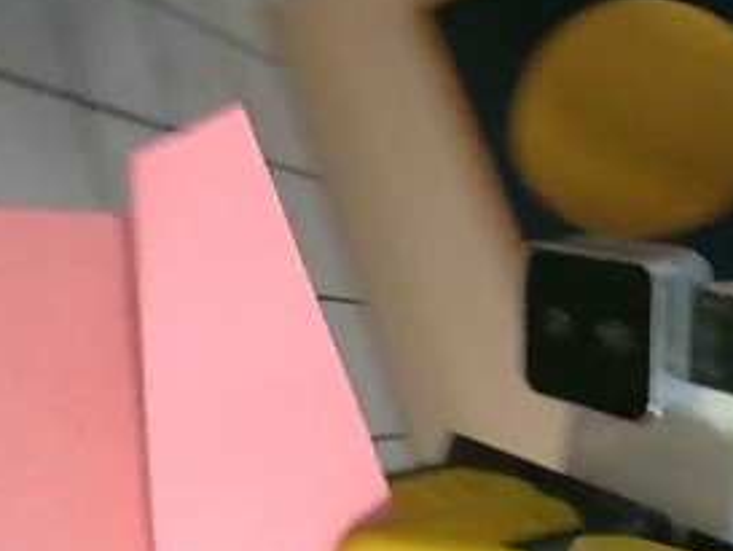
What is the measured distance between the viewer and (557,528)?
0.243 m

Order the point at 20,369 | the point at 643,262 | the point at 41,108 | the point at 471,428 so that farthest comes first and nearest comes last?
1. the point at 471,428
2. the point at 41,108
3. the point at 643,262
4. the point at 20,369

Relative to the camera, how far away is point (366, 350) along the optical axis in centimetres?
77.9

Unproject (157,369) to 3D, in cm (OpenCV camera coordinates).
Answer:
(-4.1, 1.8, 20.5)

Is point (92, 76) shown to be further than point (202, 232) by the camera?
Yes

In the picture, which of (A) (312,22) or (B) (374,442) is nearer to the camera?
(B) (374,442)

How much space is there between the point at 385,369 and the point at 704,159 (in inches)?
10.60

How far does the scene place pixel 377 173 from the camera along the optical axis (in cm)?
87.4

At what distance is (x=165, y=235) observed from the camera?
0.649 feet

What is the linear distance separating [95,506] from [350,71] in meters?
0.705

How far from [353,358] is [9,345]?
1.759ft

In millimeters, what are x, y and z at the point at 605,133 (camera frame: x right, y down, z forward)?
(173, -106, 814)

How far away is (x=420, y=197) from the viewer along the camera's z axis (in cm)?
85.9

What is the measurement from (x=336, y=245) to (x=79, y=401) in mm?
583

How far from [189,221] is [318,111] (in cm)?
68.7

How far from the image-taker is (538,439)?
81.3 cm

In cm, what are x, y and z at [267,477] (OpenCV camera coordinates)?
(-2.0, 4.0, 21.7)

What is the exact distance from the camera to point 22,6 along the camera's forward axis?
529 mm

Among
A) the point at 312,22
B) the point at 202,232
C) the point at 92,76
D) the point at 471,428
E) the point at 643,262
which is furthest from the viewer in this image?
the point at 312,22

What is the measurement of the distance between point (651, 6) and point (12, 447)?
69.5 centimetres

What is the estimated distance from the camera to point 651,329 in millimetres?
272

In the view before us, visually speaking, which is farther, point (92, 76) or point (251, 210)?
point (92, 76)

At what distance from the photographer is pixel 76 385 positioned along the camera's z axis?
222 millimetres
